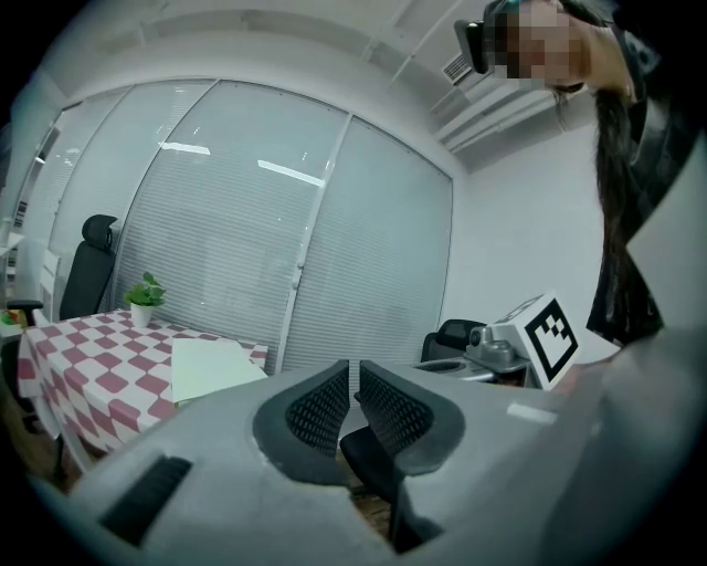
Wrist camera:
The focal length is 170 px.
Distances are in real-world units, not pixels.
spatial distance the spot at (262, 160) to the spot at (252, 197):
9.4 inches.
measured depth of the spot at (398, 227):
43.1 inches.
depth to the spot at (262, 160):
29.5 inches.
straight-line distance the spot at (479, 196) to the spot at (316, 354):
80.1 inches.
